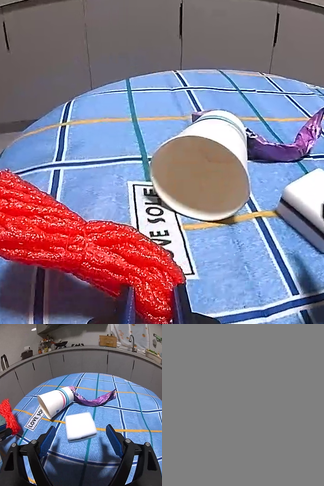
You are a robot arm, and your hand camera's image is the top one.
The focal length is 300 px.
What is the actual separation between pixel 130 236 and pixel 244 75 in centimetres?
42.6

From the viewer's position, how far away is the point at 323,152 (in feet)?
1.025

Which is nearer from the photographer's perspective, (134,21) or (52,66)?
(134,21)

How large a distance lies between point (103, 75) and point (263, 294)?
137.1 centimetres

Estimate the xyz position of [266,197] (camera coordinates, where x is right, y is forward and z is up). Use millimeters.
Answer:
(88, 241, -27)

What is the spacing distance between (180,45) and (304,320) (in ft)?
4.297

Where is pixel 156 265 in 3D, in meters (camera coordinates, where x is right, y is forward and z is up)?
(-0.002, 0.122, -0.044)

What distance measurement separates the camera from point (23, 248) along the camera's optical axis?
0.361 feet

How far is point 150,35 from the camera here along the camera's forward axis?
4.181 ft

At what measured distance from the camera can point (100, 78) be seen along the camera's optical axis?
1400 millimetres

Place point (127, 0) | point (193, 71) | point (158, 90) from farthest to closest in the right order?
point (127, 0), point (193, 71), point (158, 90)

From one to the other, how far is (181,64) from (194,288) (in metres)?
1.301

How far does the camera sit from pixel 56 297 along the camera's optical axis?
15.1 centimetres

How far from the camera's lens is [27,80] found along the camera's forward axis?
139.3cm

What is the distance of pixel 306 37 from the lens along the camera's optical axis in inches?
48.05

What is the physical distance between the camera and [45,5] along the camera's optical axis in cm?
117.5

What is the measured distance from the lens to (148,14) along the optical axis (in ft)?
3.996

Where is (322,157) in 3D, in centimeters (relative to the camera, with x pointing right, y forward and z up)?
(17.8, 30.3, 1.1)

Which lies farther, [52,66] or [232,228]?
[52,66]

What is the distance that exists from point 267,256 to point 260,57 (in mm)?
1312

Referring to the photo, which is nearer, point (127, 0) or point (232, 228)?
point (232, 228)

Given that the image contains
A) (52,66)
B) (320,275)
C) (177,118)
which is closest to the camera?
(320,275)

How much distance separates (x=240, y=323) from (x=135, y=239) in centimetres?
8.1
